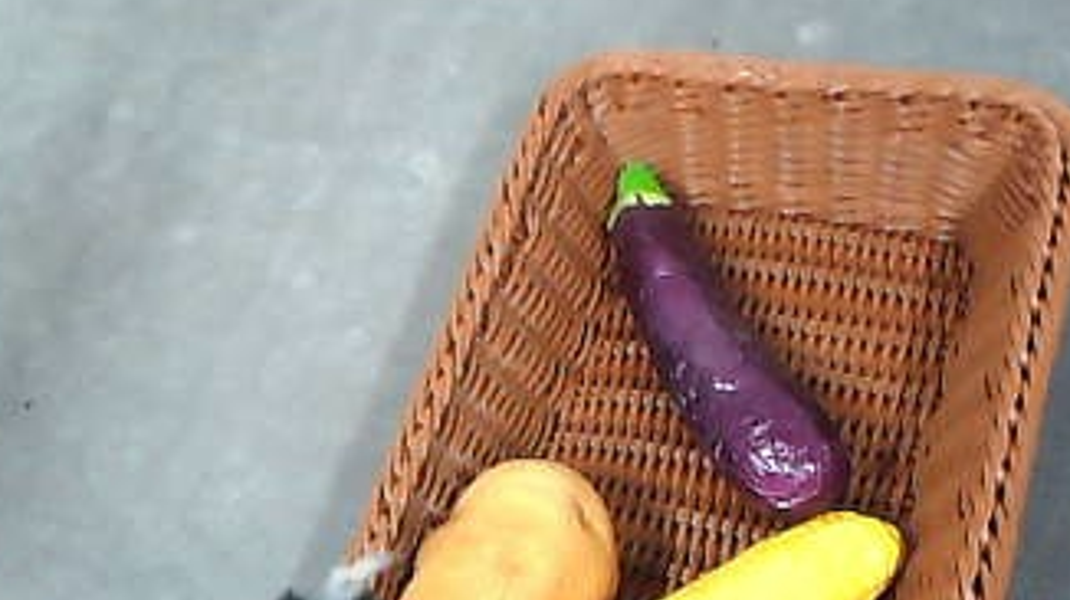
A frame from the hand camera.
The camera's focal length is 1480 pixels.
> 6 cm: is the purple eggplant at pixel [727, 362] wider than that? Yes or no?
no
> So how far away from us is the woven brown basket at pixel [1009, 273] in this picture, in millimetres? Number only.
492
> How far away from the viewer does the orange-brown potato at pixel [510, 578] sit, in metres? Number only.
0.452
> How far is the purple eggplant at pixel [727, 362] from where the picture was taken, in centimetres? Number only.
49.1
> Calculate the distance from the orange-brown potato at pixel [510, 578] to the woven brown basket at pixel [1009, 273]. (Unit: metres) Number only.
0.198
